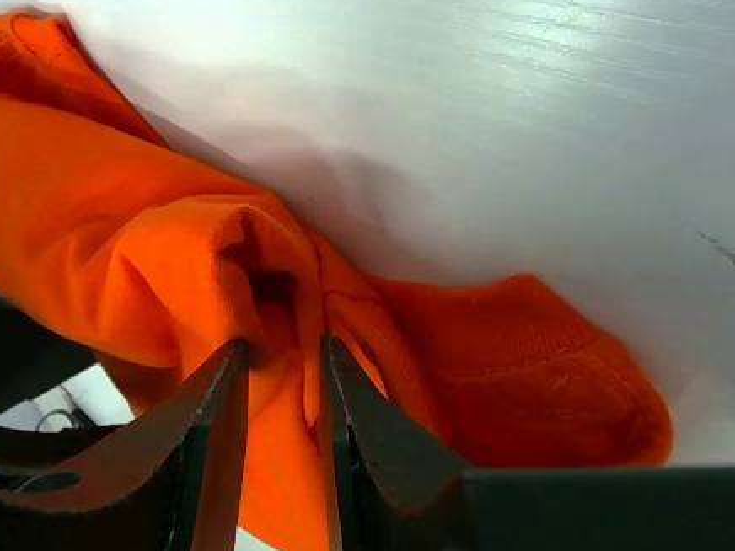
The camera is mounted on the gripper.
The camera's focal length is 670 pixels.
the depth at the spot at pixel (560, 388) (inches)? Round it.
5 inches
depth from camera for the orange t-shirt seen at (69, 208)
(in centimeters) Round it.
18 centimeters
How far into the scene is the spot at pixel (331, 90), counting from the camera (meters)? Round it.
0.14 meters
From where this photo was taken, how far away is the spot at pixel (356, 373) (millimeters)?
117 millimeters
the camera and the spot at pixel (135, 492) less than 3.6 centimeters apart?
no
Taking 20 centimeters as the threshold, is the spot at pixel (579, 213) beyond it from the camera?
no
